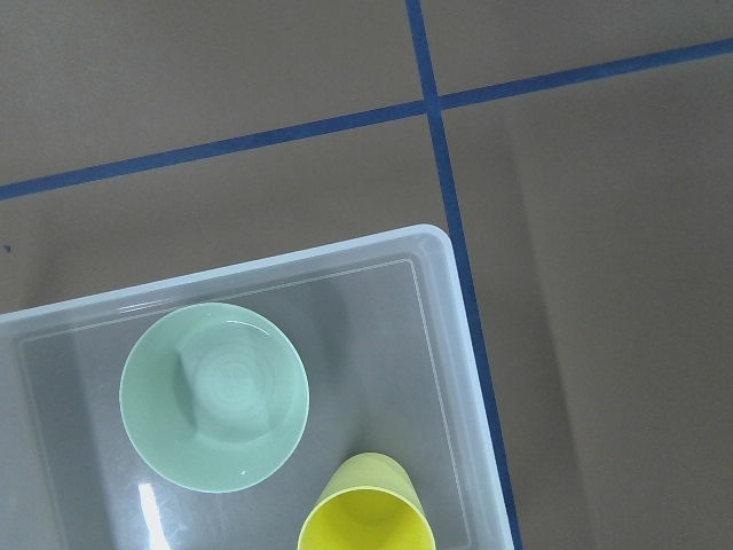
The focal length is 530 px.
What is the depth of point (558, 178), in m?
0.367
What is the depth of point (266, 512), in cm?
37.7
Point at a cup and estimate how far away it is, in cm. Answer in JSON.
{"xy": [368, 509], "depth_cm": 36.1}
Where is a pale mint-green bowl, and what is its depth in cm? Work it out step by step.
Location: (214, 383)
Opposite edges: (119, 397), (308, 397)
Size in pixels = 308 − 119 = 189 px
True size ≈ 12.0 cm
Distance from the camera = focal length × true size ÷ size in pixels = 530 × 12.0 ÷ 189 = 33.7 cm
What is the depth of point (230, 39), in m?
0.370
